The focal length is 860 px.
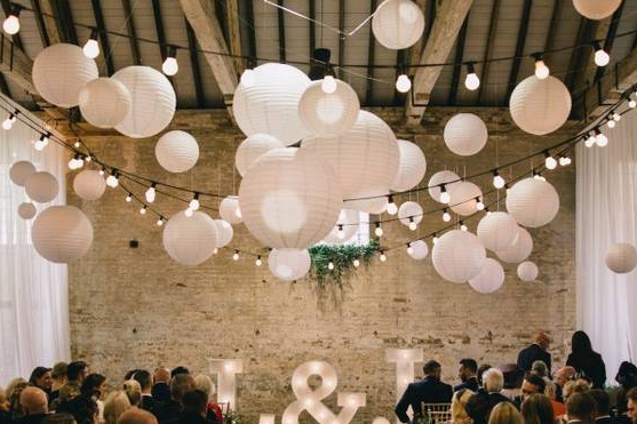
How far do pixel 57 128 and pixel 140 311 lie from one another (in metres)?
3.05

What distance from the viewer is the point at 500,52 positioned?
11676 mm

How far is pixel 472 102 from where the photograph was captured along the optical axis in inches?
503

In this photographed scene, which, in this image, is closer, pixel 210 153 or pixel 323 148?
pixel 323 148

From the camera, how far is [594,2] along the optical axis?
243 inches

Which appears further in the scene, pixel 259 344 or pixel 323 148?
pixel 259 344

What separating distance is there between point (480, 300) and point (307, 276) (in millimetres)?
2566

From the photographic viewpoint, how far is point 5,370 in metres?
10.3

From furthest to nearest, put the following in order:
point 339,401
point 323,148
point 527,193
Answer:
point 339,401
point 527,193
point 323,148

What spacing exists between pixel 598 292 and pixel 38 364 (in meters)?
7.59

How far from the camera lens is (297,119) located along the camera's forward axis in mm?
5752

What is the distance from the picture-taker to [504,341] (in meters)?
12.4

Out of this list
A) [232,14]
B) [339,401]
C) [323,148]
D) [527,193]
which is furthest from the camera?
[339,401]

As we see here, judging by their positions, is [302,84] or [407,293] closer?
[302,84]

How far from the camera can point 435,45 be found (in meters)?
8.76

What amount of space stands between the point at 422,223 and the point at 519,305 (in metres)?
1.87

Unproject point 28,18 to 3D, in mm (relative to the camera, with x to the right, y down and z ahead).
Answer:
(-3730, -2479, 11063)

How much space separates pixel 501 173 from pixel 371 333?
308 cm

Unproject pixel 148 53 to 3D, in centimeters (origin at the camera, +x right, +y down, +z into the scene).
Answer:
(-233, -217, 1179)

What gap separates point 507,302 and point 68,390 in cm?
722

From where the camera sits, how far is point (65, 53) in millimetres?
6099

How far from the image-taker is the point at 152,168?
42.1 feet

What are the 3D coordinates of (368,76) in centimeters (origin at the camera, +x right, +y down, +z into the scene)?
(72, -196, 1239)
